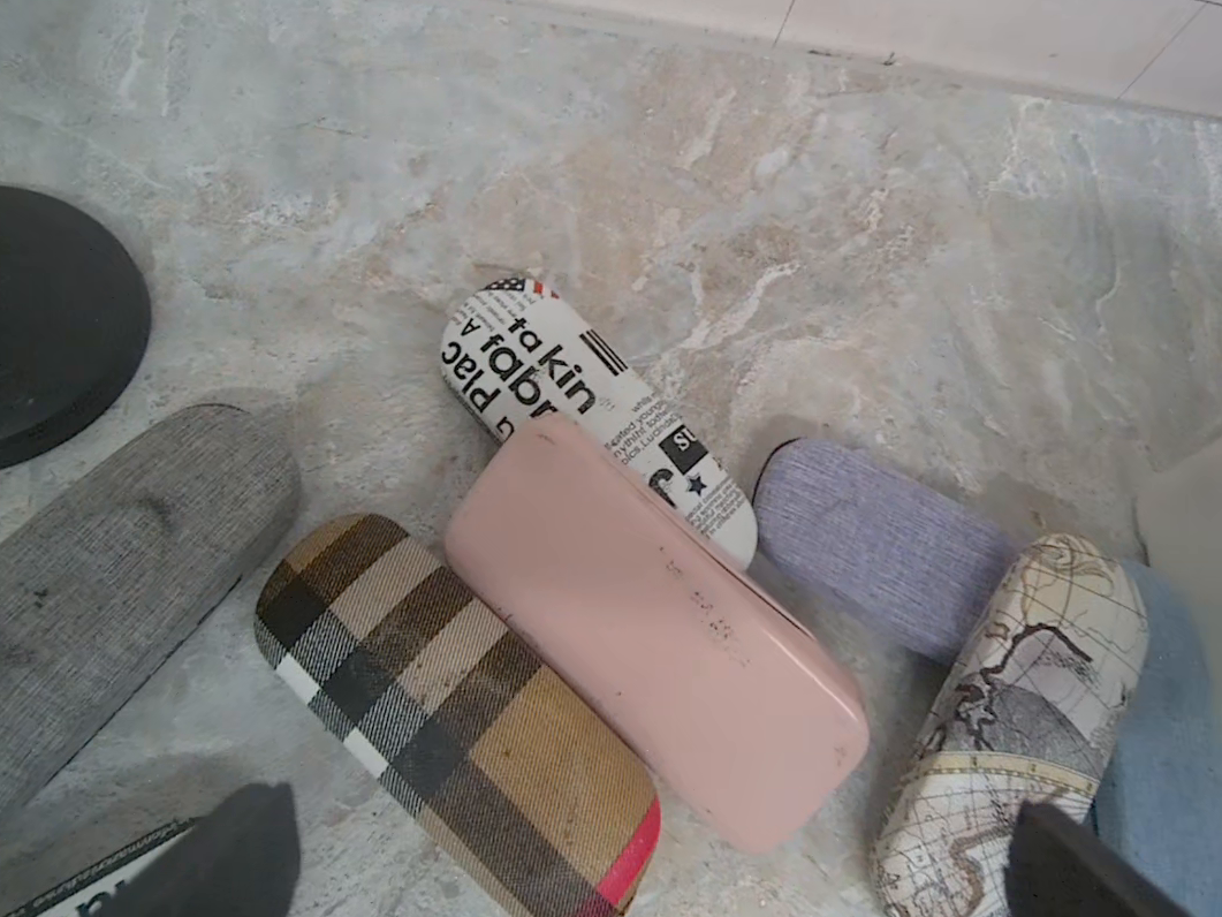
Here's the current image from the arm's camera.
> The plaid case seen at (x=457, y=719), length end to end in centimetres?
Approx. 15.7 centimetres.
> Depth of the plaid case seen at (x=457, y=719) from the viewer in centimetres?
Approx. 25.5 centimetres.
